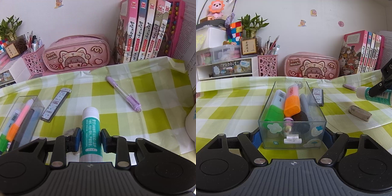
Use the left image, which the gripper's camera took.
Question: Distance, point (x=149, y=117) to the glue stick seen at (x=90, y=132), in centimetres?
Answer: about 14.0 cm

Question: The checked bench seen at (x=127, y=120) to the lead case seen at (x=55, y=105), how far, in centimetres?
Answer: about 16.8 cm

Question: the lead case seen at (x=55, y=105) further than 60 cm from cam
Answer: no

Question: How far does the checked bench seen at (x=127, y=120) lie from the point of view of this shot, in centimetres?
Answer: about 21.5 cm

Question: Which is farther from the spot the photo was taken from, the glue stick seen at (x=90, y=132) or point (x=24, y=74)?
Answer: point (x=24, y=74)

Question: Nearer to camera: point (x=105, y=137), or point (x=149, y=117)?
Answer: point (x=105, y=137)

